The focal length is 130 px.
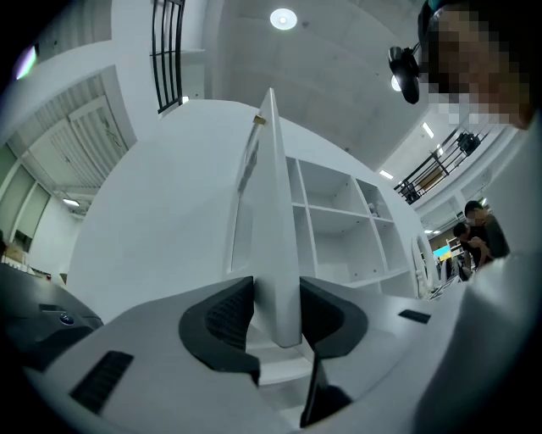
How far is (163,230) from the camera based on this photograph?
567mm

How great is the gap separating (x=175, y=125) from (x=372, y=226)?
194.4cm

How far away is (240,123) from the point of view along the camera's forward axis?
1.276 metres

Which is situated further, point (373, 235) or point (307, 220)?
point (373, 235)

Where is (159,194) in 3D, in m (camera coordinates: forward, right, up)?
(0.651, -0.701, 0.135)

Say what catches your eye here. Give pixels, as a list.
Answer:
- cabinet door [275, 212]

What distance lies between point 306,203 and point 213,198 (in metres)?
0.538

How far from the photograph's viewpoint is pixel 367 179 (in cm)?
140.8

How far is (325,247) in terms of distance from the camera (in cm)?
72.8

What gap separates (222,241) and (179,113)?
6.122ft

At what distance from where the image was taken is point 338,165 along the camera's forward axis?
1.323 meters

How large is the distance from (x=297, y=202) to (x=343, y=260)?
1.592ft

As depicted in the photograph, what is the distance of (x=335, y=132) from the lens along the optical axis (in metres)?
4.140

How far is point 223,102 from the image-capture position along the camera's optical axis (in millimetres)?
1603

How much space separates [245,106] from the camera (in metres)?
1.664

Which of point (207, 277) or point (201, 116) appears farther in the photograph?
point (201, 116)

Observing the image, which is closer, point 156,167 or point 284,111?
point 156,167

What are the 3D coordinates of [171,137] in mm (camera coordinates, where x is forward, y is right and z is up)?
(918, -944, 744)
